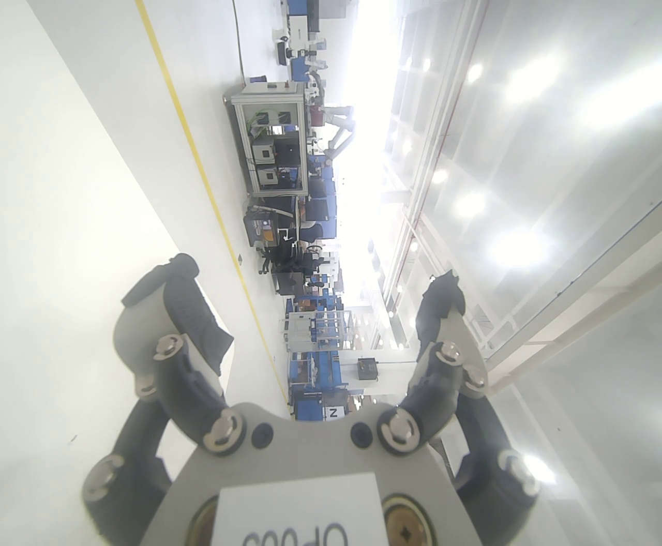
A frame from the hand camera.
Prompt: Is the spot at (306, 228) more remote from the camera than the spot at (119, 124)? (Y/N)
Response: Y

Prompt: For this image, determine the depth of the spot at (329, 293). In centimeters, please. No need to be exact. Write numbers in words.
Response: six hundred eighty-seven centimetres

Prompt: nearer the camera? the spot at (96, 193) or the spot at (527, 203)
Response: the spot at (96, 193)

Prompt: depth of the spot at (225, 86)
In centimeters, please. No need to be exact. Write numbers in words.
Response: two hundred fifty-nine centimetres

